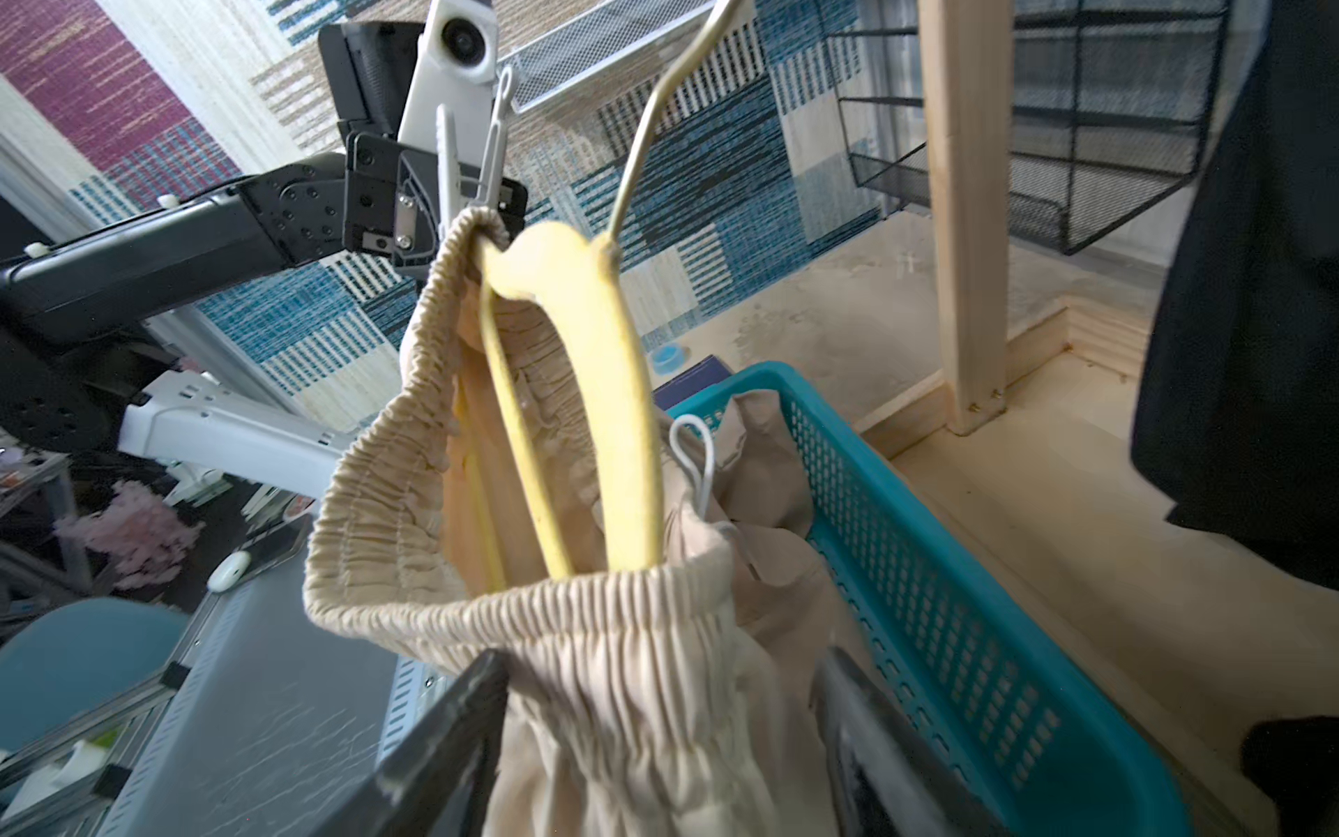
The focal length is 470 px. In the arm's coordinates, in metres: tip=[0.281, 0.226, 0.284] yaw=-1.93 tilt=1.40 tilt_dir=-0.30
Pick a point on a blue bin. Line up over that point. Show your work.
Blue bin: pixel (992, 692)
Going straight down, the gripper lands at: (665, 683)
Offset right in the picture ≈ 0.099 m
Offset up in the picture ≈ 0.069 m
Picture right, in the arm's axes = (cos(yaw), sin(yaw)) = (cos(-1.93), sin(-1.93)) = (-0.352, -0.936)
Picture up, in the arm's axes = (-sin(yaw), cos(yaw)) = (0.936, -0.352)
Move = offset right * picture right + offset up * picture up = 0.099 * (-0.352, -0.936) + 0.069 * (0.936, -0.352) = (0.030, -0.117) m
Goal = tip + move = (0.281, 0.226) + (0.030, -0.117) = (0.311, 0.109) m
Distance to move = sqrt(0.030^2 + (-0.117)^2) = 0.121 m
Lined up before moving (within 0.02 m)? 0.121 >= 0.02, so no
